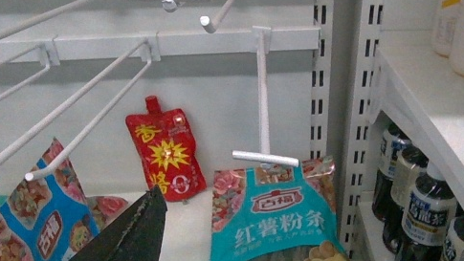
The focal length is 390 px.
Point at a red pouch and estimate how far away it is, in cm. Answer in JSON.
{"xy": [164, 139], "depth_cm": 58.9}
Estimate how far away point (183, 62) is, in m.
0.540
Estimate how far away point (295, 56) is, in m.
0.558
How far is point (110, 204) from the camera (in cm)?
57.6
